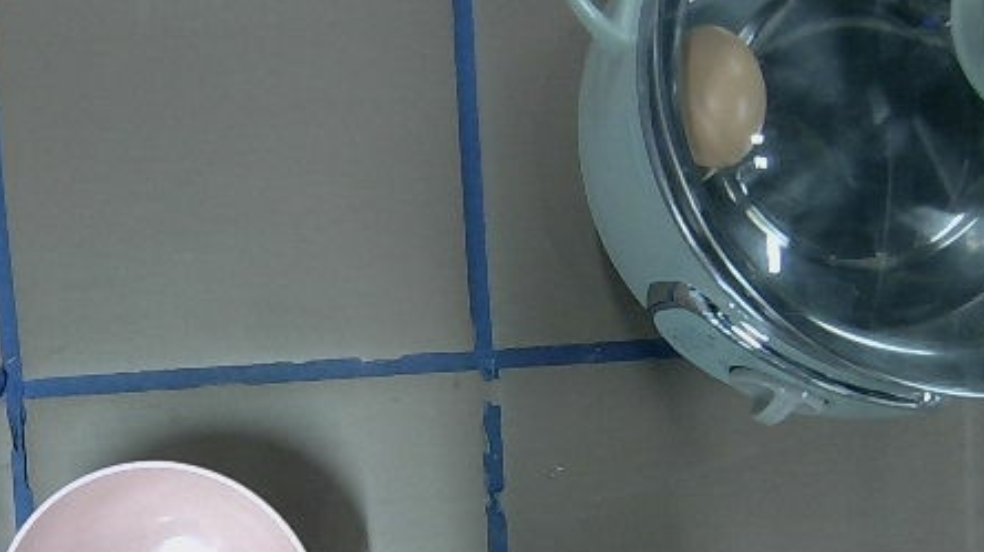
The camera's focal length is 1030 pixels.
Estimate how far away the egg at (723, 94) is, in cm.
41.8
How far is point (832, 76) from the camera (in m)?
0.456
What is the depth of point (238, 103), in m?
0.508
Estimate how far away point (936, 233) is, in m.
0.455
